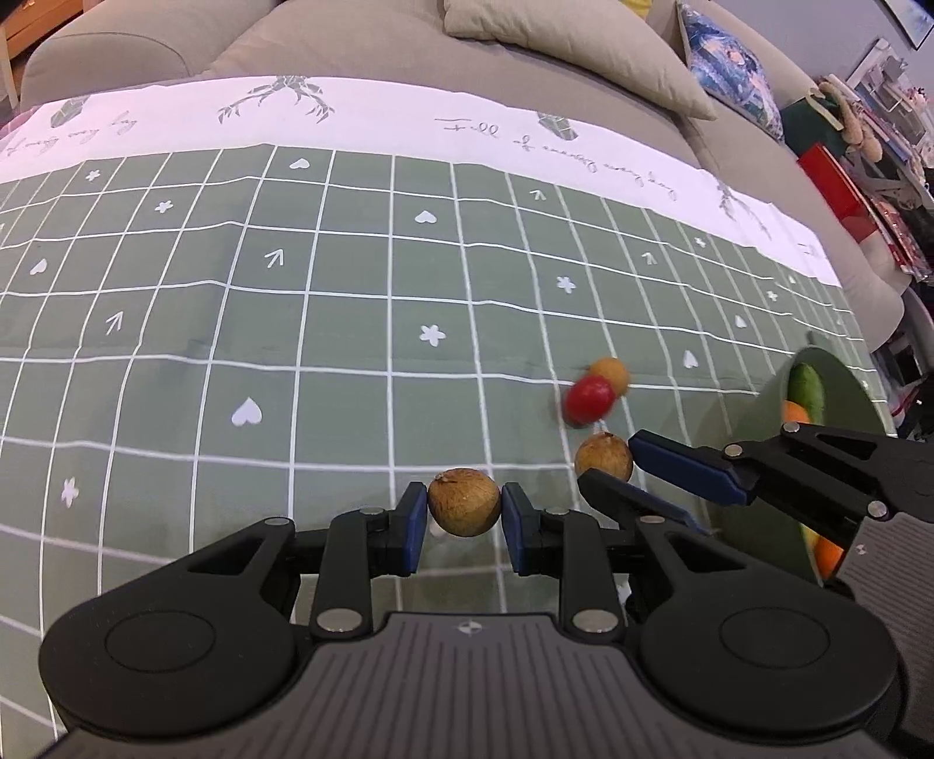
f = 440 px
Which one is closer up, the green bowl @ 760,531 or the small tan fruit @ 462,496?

The small tan fruit

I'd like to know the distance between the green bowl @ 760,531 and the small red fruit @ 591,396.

123 millimeters

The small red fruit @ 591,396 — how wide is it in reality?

31 millimeters

